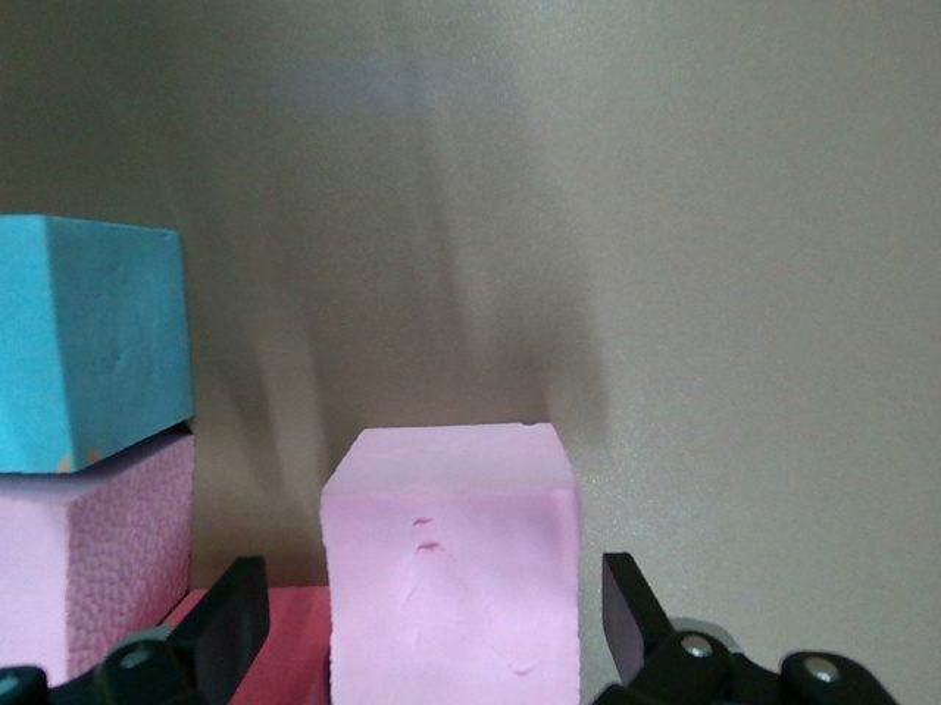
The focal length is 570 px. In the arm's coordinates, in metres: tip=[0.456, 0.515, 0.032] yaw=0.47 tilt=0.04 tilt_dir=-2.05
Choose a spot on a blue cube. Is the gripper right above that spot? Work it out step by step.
Blue cube: pixel (96, 378)
Spot straight below the gripper: (436, 561)
Error right in the picture: about -0.084 m
Error up in the picture: about 0.056 m
Picture right, in the arm's axes = (cos(yaw), sin(yaw)) = (cos(0.47), sin(0.47)) = (0.892, 0.453)
Picture up, in the arm's axes = (-sin(yaw), cos(yaw)) = (-0.453, 0.892)
Move = error right * picture right + error up * picture up = -0.084 * (0.892, 0.453) + 0.056 * (-0.453, 0.892) = (-0.100, 0.012) m
New position = tip + move = (0.456, 0.515) + (-0.100, 0.012) = (0.356, 0.527) m
Distance to move = sqrt((-0.100)^2 + 0.012^2) = 0.101 m
Lined up (within 0.02 m)? 0.101 >= 0.02, so no
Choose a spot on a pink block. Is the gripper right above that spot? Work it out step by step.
Pink block: pixel (452, 525)
Spot straight below the gripper: (436, 561)
Error right in the picture: about 0.007 m
Error up in the picture: about 0.025 m
Picture right, in the arm's axes = (cos(yaw), sin(yaw)) = (cos(0.47), sin(0.47)) = (0.892, 0.453)
Picture up, in the arm's axes = (-sin(yaw), cos(yaw)) = (-0.453, 0.892)
Move = error right * picture right + error up * picture up = 0.007 * (0.892, 0.453) + 0.025 * (-0.453, 0.892) = (-0.005, 0.025) m
New position = tip + move = (0.456, 0.515) + (-0.005, 0.025) = (0.451, 0.540) m
Distance to move = sqrt((-0.005)^2 + 0.025^2) = 0.025 m
Lined up (within 0.02 m)? 0.025 >= 0.02, so no
